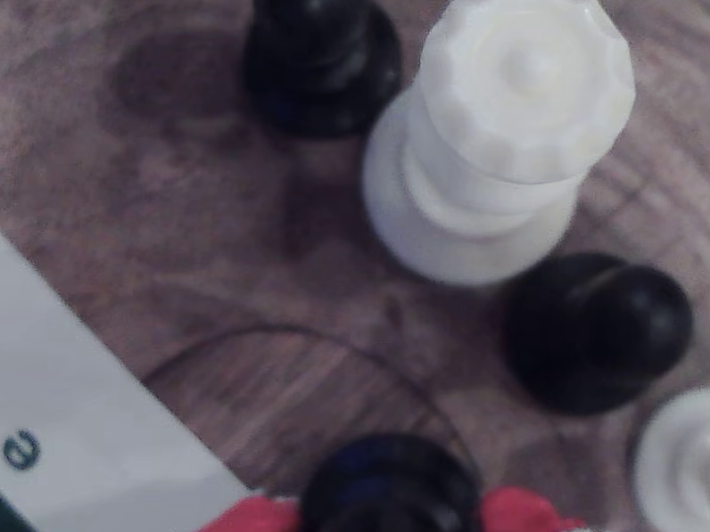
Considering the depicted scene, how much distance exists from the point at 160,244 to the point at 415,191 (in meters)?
0.033

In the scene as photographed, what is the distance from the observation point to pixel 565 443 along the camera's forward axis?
0.127 meters

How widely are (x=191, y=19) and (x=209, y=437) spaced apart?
51 millimetres

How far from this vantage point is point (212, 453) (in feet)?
0.415

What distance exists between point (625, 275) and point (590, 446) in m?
0.033

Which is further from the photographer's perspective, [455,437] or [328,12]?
[455,437]

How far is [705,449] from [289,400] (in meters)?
0.048

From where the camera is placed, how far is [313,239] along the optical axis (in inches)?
5.10

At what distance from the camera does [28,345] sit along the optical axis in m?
0.128

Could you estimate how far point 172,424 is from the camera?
127 mm

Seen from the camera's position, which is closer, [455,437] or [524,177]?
[524,177]

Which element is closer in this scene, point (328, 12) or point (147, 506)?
point (328, 12)

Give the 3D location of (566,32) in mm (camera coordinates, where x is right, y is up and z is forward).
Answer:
(16, 18, 79)

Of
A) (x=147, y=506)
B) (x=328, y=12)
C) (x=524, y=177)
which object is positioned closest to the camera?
(x=524, y=177)

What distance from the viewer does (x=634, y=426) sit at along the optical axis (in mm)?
127

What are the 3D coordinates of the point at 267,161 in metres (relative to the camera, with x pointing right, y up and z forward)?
(-0.010, 0.012, 0.131)

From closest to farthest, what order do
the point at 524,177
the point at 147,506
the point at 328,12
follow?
1. the point at 524,177
2. the point at 328,12
3. the point at 147,506

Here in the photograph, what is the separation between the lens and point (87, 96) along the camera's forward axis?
0.132 metres

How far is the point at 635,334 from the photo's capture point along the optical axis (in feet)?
0.326

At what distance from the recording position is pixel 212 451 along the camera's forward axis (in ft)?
0.417

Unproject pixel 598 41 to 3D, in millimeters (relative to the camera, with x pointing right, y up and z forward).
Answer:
(18, 17, 79)

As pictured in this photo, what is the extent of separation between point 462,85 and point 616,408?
2.22 inches

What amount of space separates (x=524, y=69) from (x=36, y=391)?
0.250ft
